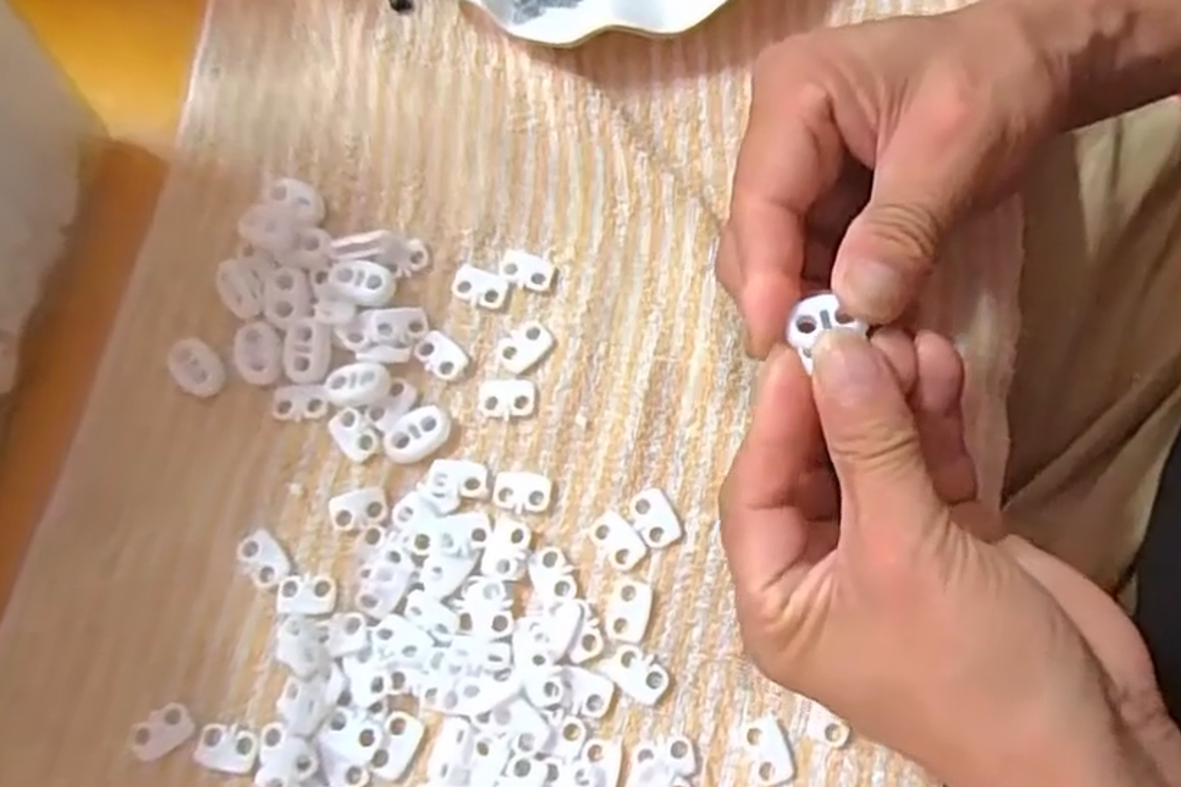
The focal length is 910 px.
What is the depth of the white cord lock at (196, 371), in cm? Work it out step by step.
Edges: (196, 337), (196, 396)
Physical size ≈ 2.0 cm
Size in the image = 396 - 337 = 59 px
Depth = focal length × physical size / size in the image = 910 × 2.0 / 59 = 30.8 cm
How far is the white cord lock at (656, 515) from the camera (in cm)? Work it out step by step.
Edges: (640, 491), (671, 544)
Physical size ≈ 2.0 cm
Size in the image = √((671 - 640)² + (544 - 491)²) = 61 px
Depth = focal length × physical size / size in the image = 910 × 2.0 / 61 = 29.8 cm
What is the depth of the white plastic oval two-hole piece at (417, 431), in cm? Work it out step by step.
Edges: (385, 454), (449, 415)
Physical size ≈ 2.5 cm
Size in the image = √((449 - 385)² + (454 - 415)²) = 75 px
Depth = focal length × physical size / size in the image = 910 × 2.5 / 75 = 30.3 cm
